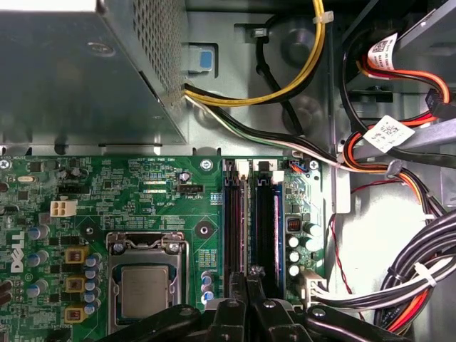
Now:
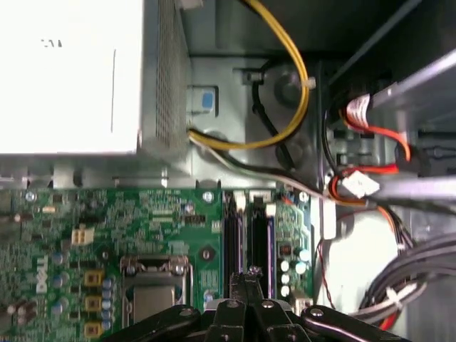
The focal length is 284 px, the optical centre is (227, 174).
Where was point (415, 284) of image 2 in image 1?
[449, 258]
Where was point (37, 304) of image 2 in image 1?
[12, 286]
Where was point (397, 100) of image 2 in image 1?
[433, 32]
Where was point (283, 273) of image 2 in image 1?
[292, 250]
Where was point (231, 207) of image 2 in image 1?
[232, 176]
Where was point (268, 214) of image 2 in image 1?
[275, 182]
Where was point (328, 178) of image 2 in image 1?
[342, 146]
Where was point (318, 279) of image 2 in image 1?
[331, 259]
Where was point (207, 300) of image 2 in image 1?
[205, 283]
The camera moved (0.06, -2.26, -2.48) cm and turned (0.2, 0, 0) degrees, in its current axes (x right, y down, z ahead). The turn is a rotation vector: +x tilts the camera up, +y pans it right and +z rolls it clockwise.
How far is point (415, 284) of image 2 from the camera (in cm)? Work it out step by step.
In image 1: (449, 258)
Lens distortion: small
Without the rotation = (449, 258) rotated by (-0.2, 0, 0) degrees = (449, 259)
Shift in x = 449 - 415 = 34 px
Pixels from centre = 449 - 227 = 222 px
Depth = (focal length × move right - pixels from centre × move ahead) / shift = (284 × 0.06 - 222 × (-2.48)) / 34 = (17.04 - (-550.56)) / 34 = 567.6 / 34 = 16.7 cm
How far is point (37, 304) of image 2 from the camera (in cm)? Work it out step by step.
In image 1: (12, 286)
Lens distortion: small
Without the rotation = (12, 286) rotated by (-0.2, 0, 0) degrees = (12, 287)
Shift in x = 12 - 37 = -25 px
Pixels from centre = 12 - 227 = -215 px
Depth = (focal length × move right - pixels from centre × move ahead) / shift = (284 × 0.06 - (-215) × (-2.48)) / (-25) = (17.04 - 533.2) / (-25) = -516.16 / (-25) = 20.6 cm
